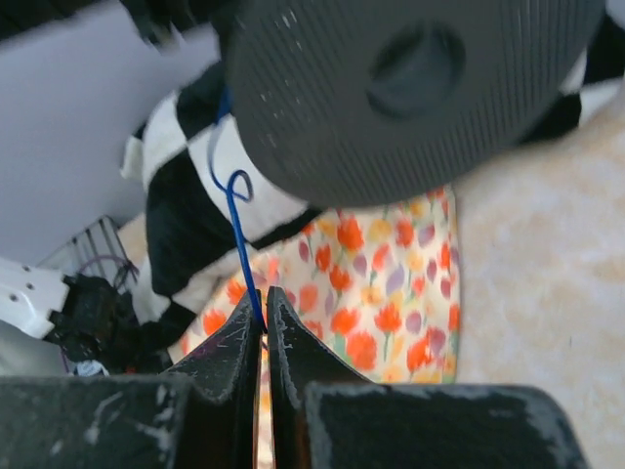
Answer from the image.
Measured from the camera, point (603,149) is 53.3 centimeters away.
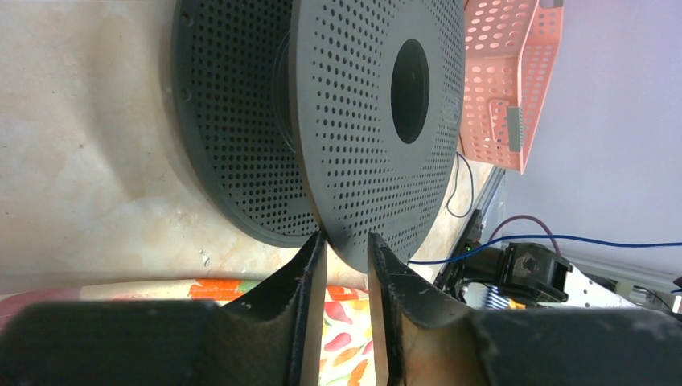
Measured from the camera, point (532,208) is 83.0 centimeters away.
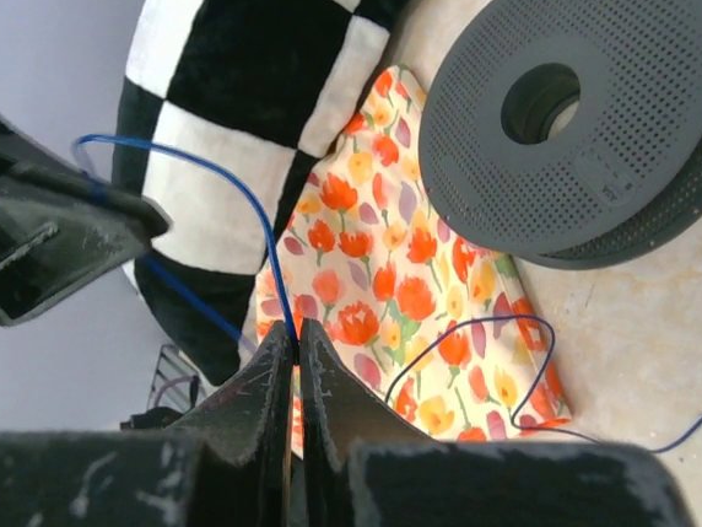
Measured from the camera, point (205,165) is 51.4 centimeters away.
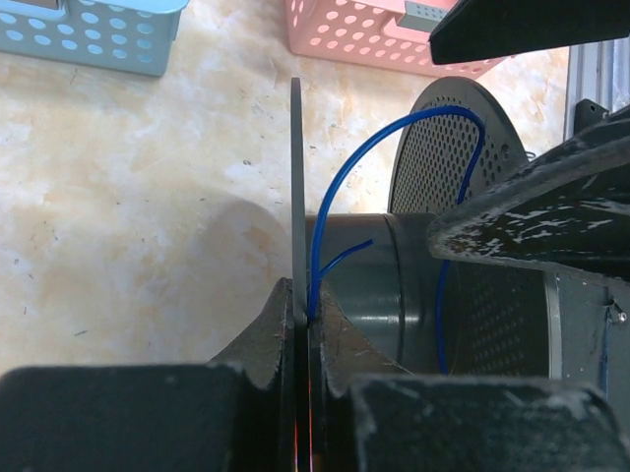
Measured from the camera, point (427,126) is 19.0 centimeters away.
